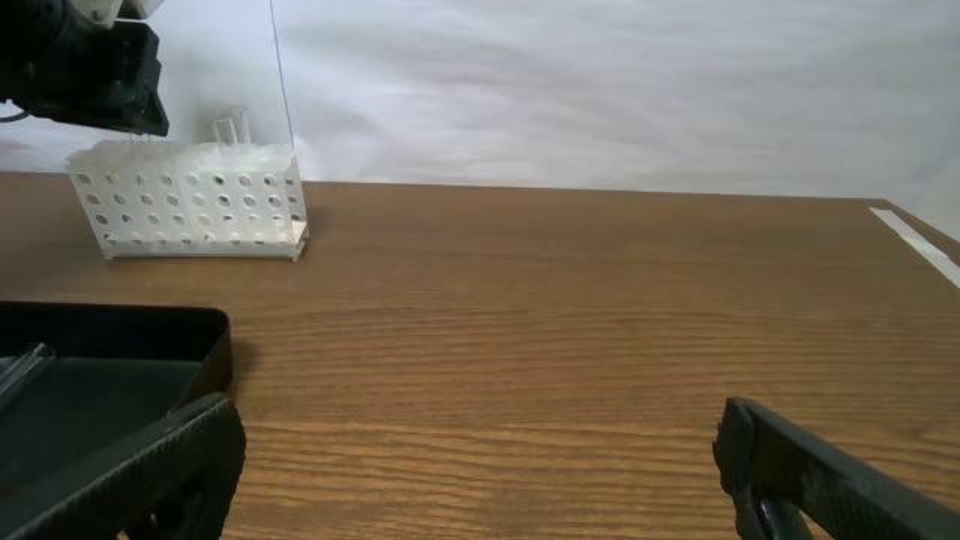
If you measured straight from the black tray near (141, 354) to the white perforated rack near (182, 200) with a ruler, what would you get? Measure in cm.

~15.3 centimeters

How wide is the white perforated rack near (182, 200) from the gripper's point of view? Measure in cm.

~10.1 centimeters

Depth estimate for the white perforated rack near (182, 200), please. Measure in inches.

~16.9 inches

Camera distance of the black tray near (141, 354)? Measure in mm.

~340 millimeters

